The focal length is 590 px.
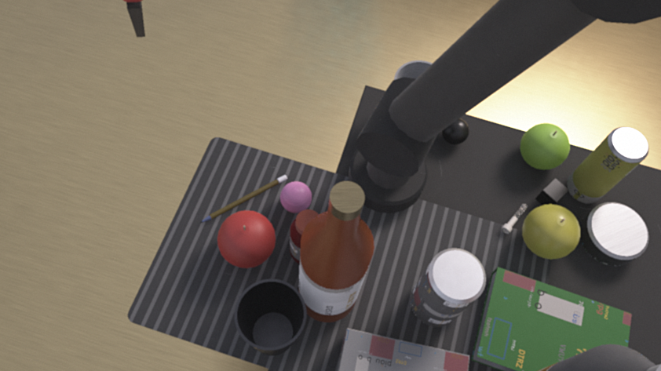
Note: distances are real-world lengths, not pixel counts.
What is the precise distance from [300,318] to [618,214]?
466mm

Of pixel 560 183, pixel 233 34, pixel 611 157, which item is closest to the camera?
pixel 611 157

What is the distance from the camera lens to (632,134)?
0.75 metres

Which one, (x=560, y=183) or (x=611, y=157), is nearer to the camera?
(x=611, y=157)

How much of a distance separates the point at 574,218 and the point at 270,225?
1.308 feet

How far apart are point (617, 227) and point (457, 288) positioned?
295 mm

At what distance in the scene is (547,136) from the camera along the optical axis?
830mm

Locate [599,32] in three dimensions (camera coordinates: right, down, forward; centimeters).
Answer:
(86.0, -48.9, 187.9)

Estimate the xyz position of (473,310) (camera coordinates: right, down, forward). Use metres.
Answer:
(0.188, 0.165, 0.774)

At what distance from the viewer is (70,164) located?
5.124ft

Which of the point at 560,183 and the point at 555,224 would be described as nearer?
the point at 555,224

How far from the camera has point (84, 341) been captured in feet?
4.48

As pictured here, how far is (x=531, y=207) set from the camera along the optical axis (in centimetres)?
84.9

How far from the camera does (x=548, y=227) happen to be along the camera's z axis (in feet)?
2.50

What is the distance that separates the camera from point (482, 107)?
1724 mm

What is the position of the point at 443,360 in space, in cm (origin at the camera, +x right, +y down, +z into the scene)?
(13.5, 20.8, 69.8)

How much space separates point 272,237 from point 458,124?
0.32m

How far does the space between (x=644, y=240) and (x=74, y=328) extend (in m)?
1.21

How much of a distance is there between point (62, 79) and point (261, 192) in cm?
112.3

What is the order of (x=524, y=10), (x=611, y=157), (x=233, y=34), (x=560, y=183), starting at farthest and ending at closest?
1. (x=233, y=34)
2. (x=560, y=183)
3. (x=611, y=157)
4. (x=524, y=10)

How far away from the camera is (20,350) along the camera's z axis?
134.9 centimetres

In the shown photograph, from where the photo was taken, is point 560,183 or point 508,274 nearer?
point 508,274

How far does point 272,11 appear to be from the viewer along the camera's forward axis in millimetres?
1834
